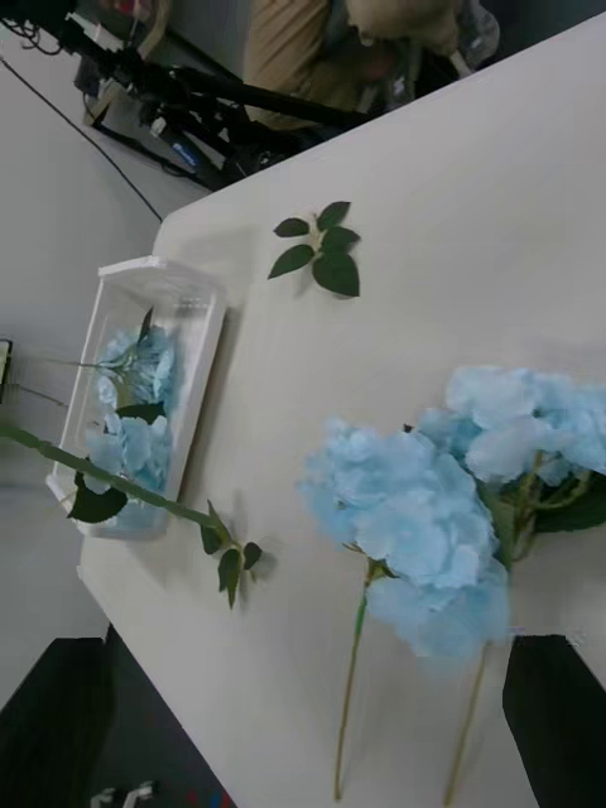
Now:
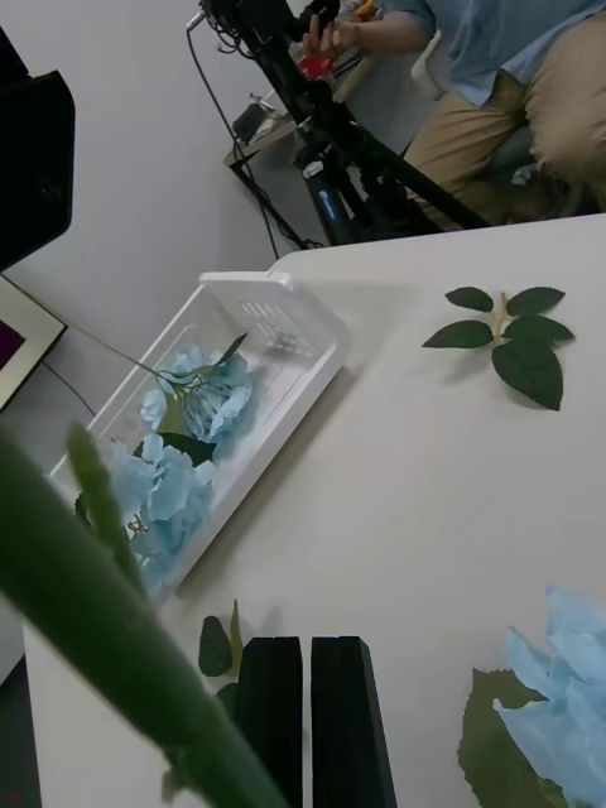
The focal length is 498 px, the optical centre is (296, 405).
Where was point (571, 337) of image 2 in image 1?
[358, 238]
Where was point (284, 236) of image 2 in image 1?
[172, 176]
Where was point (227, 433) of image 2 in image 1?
[169, 389]
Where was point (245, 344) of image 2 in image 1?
[157, 314]
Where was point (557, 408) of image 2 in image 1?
[358, 294]
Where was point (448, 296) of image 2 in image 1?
[276, 231]
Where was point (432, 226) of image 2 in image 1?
[282, 136]
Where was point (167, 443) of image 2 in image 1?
[122, 416]
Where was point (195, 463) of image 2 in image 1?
[149, 422]
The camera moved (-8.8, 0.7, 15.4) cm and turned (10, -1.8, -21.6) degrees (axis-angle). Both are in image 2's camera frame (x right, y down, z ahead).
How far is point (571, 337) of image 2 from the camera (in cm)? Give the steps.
Match in image 1: (358, 238)
Lens distortion: small
Corrected for the turn = (358, 238) rotated by (-10, 1.8, 21.6) degrees = (411, 363)
Disparity in x = 411 - 571 = -160 px
Pixels from centre = 411 - 296 = 115 px
Depth = (focal length · move right - pixels from centre · move ahead) / disparity = (498 · (-8.8) - 115 · 15.4) / (-160) = (-4382.4 - 1771) / (-160) = -6153.4 / (-160) = 38.5 cm
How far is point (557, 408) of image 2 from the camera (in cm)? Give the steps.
Match in image 1: (358, 294)
Lens distortion: small
Corrected for the turn = (358, 294) rotated by (-10, 1.8, 21.6) degrees = (392, 413)
Disparity in x = 392 - 557 = -165 px
Pixels from centre = 392 - 296 = 96 px
Depth = (focal length · move right - pixels from centre · move ahead) / disparity = (498 · (-8.8) - 96 · 15.4) / (-165) = (-4382.4 - 1478.4) / (-165) = -5860.8 / (-165) = 35.5 cm
